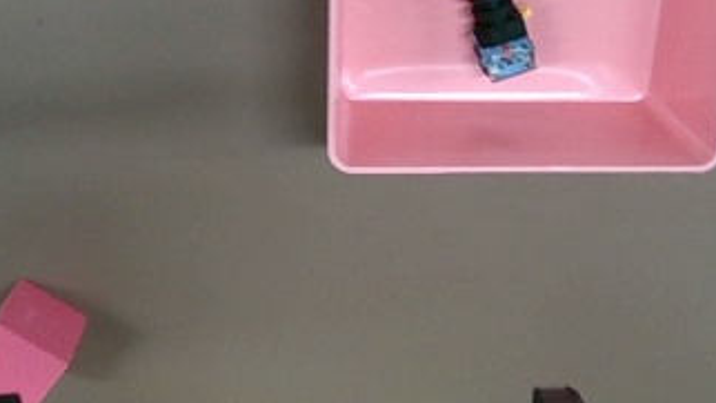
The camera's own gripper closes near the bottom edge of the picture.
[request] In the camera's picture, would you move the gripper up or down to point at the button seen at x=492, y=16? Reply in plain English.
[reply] Looks like up.
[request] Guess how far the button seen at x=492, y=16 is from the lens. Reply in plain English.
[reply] The camera is 56.8cm from the button seen at x=492, y=16.
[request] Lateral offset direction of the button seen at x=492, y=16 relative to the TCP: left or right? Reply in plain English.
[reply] Right.
